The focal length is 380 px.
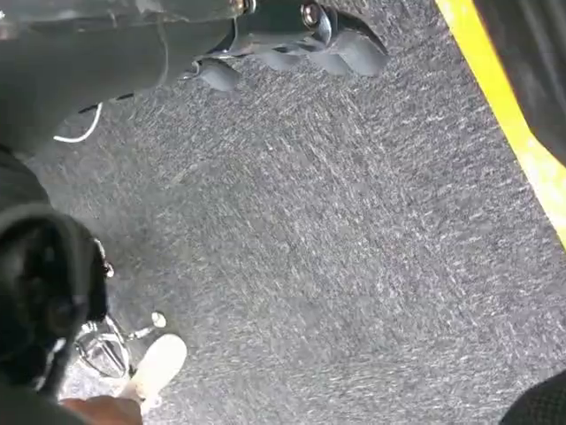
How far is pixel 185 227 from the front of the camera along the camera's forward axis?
85.5 centimetres

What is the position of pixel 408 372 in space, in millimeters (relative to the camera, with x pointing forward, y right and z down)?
(715, 240, 307)

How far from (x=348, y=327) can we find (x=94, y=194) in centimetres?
69.2

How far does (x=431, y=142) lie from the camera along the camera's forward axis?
1.869ft

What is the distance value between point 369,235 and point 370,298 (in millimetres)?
126

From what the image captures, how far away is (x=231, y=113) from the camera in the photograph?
71.1 cm

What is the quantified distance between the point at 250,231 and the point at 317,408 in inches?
17.09

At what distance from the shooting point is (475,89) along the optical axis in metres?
0.524

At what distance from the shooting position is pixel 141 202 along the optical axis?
2.927 ft

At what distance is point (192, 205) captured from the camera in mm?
825

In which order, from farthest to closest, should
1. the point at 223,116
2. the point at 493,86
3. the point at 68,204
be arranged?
the point at 68,204
the point at 223,116
the point at 493,86

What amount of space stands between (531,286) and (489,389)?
0.705ft

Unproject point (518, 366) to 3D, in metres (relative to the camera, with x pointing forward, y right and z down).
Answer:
(0.611, 0.393, 0.257)

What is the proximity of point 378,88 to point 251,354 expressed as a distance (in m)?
0.645

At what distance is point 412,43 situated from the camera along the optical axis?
54.1 centimetres

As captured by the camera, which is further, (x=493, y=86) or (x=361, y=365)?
(x=361, y=365)

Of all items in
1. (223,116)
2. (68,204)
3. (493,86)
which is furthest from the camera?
(68,204)

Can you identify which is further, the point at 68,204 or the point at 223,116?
the point at 68,204

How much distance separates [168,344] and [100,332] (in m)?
0.242

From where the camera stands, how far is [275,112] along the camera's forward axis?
26.38 inches

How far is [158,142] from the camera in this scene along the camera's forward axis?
2.659 ft

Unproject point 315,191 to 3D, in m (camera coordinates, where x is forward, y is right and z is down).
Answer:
(0.685, 0.059, -0.038)

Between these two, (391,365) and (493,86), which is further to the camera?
(391,365)
